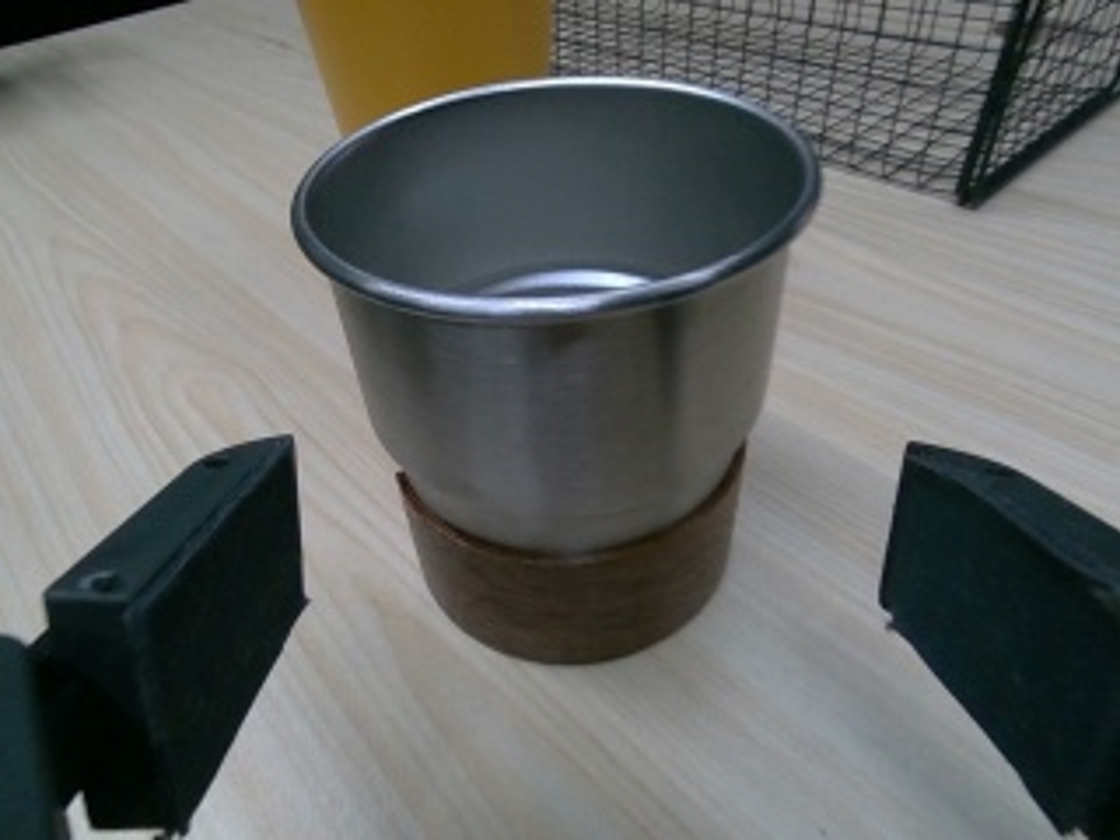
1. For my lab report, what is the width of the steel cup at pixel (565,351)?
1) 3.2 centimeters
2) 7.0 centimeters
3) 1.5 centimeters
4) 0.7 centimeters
2
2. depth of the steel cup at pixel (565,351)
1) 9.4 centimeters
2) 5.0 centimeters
1
